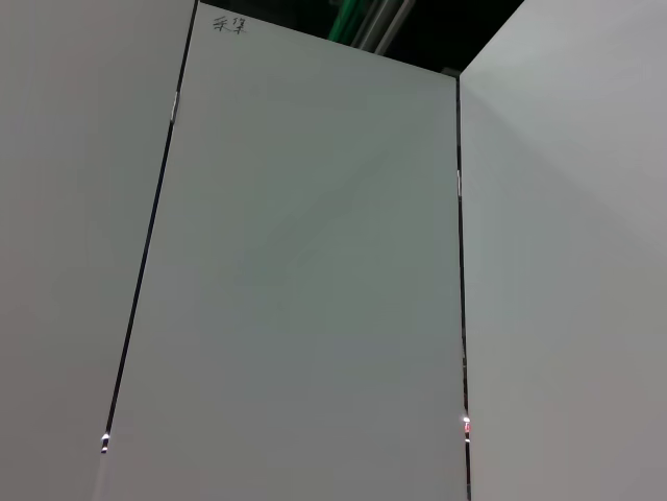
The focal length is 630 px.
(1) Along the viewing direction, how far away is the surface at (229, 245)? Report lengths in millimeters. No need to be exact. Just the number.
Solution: 741
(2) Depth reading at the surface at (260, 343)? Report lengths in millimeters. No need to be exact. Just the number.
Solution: 711
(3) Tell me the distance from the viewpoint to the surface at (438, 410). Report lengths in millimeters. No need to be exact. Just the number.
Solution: 760
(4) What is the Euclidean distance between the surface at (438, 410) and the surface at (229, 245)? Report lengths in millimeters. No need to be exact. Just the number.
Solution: 317
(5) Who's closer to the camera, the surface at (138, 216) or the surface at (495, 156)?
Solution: surface at (138, 216)
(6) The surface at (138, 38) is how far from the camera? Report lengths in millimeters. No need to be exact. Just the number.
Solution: 794
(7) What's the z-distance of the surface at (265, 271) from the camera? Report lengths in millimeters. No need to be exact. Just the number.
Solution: 746
